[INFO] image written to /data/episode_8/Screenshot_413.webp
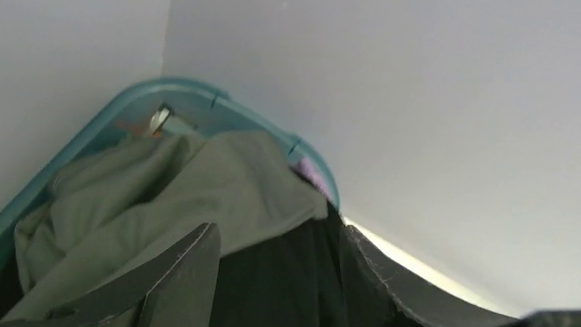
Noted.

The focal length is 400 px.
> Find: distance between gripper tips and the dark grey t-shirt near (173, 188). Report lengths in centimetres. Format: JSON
{"result_cm": 19.2}
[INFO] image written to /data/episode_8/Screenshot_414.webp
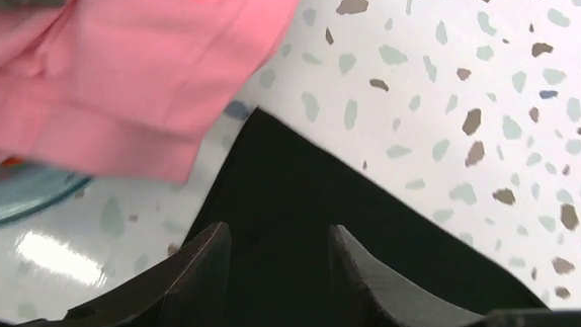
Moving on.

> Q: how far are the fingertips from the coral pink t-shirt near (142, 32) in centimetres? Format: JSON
{"result_cm": 8.6}
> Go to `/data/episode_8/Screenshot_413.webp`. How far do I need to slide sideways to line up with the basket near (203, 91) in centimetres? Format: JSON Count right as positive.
{"right_cm": -9.0}
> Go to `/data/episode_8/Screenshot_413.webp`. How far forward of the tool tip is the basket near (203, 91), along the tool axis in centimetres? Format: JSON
{"result_cm": 25.2}
